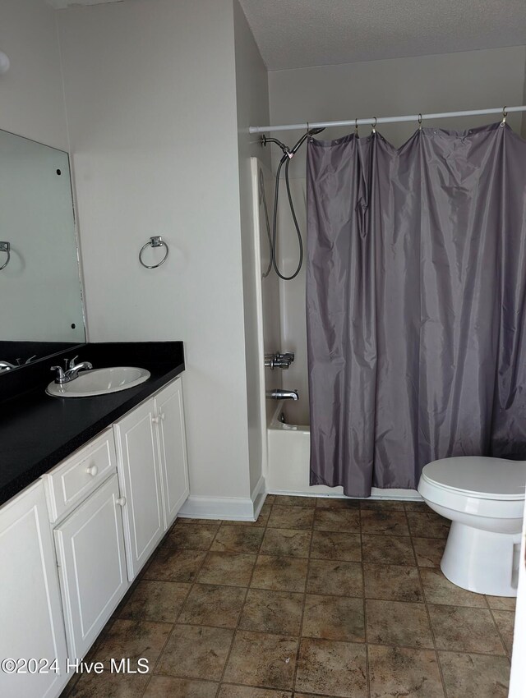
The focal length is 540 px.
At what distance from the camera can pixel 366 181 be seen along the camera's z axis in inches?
98.6

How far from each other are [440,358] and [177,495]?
1376 millimetres

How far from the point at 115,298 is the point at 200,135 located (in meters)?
0.84

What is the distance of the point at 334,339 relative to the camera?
2.66 metres

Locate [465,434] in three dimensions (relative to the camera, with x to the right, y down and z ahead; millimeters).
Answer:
(962, 408, 2582)

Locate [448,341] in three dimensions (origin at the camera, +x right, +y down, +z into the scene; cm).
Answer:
(87, -4, 254)

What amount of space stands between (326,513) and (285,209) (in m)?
1.73

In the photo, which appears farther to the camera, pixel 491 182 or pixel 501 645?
pixel 491 182

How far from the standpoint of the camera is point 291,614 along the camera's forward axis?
200 centimetres

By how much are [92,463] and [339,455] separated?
1401 mm

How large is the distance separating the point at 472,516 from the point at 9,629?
1.55 meters

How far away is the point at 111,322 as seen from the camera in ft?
8.49

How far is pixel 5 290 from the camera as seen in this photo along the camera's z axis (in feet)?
6.76

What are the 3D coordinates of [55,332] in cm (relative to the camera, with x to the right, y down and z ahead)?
(-91, -7, 238)

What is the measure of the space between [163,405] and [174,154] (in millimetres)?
1104

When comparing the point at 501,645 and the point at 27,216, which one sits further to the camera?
the point at 27,216

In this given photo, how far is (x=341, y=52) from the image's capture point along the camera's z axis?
9.59ft

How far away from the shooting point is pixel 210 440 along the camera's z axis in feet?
8.64

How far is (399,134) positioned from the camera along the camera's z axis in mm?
3047

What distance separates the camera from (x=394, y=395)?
2.65 metres

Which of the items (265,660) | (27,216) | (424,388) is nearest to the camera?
(265,660)

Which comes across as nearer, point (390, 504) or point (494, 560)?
point (494, 560)

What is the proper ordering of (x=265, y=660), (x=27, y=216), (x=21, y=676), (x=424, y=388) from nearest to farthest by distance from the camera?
(x=21, y=676), (x=265, y=660), (x=27, y=216), (x=424, y=388)
